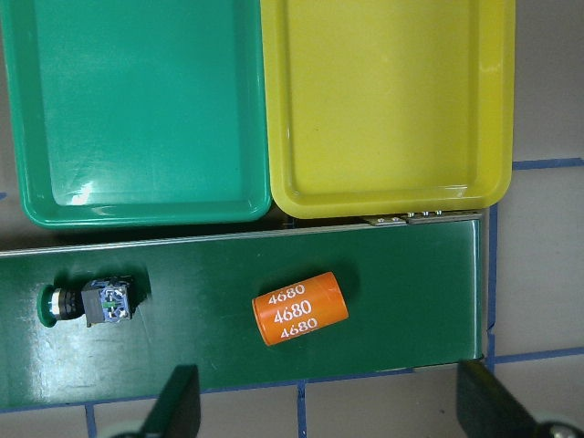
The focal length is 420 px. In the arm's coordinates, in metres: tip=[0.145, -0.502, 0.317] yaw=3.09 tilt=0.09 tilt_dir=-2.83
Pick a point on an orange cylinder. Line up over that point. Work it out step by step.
Orange cylinder: pixel (305, 306)
Where the gripper would land: (284, 259)
Error right in the picture ≈ 0.017 m
Error up in the picture ≈ -0.040 m
Picture right, in the arm's axes = (cos(yaw), sin(yaw)) = (cos(3.09), sin(3.09)) = (-0.999, 0.052)
Picture up, in the arm's axes = (-sin(yaw), cos(yaw)) = (-0.052, -0.999)
Move = error right × picture right + error up × picture up = 0.017 × (-0.999, 0.052) + (-0.040) × (-0.052, -0.999) = (-0.015, 0.041) m
Goal = tip + move = (0.145, -0.502) + (-0.015, 0.041) = (0.130, -0.461) m
Length of the move = √((-0.015)² + 0.041²) = 0.044 m
Lined up before the move (within 0.02 m)? 0.044 ≥ 0.02, so no
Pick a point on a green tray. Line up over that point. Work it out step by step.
Green tray: pixel (139, 105)
Where the gripper would land: (284, 259)
Error right in the picture ≈ -0.144 m
Error up in the picture ≈ 0.157 m
Picture right, in the arm's axes = (cos(yaw), sin(yaw)) = (cos(3.09), sin(3.09)) = (-0.999, 0.052)
Picture up, in the arm's axes = (-sin(yaw), cos(yaw)) = (-0.052, -0.999)
Move = error right × picture right + error up × picture up = -0.144 × (-0.999, 0.052) + 0.157 × (-0.052, -0.999) = (0.136, -0.164) m
Goal = tip + move = (0.145, -0.502) + (0.136, -0.164) = (0.281, -0.666) m
Length of the move = √(0.136² + (-0.164)²) = 0.213 m
Lined up before the move (within 0.02 m)? 0.213 ≥ 0.02, so no
